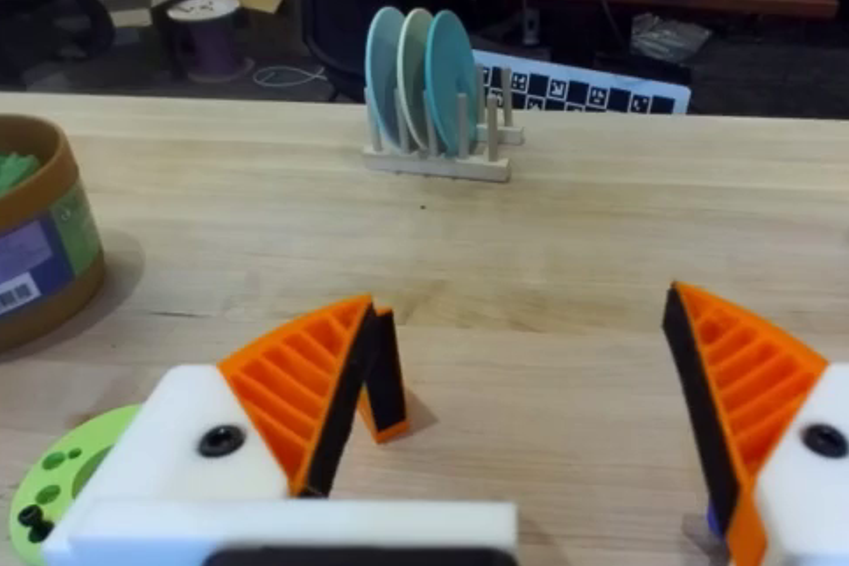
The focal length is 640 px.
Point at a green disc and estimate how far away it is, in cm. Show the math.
Location: (67, 475)
Edges: (21, 558), (93, 417)
Apparent span = sqrt((93 - 21)^2 + (558 - 417)^2) = 158 px
Actual span: about 7.0 cm
Depth = focal length * actual span / apparent span = 640 * 7.0 / 158 = 28.4 cm
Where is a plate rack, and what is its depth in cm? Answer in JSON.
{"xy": [442, 164], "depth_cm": 53.9}
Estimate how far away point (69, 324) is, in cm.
40.5
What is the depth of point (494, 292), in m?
0.431
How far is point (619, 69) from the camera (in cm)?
152.5
